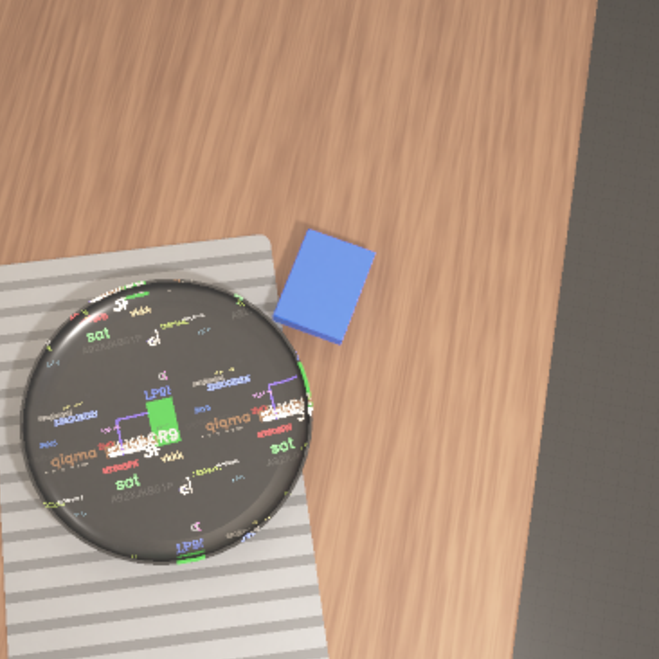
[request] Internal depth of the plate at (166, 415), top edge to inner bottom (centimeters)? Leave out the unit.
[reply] 1.5
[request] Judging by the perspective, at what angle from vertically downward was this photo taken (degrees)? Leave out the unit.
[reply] 19
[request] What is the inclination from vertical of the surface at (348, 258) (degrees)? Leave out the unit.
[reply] 90
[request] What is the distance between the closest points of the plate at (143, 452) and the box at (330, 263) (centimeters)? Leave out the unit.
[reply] 0.5
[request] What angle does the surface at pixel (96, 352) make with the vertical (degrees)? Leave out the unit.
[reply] 90
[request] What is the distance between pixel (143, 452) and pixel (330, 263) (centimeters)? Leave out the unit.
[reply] 20.3
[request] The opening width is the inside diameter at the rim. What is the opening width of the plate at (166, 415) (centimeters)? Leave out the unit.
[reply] 20.9
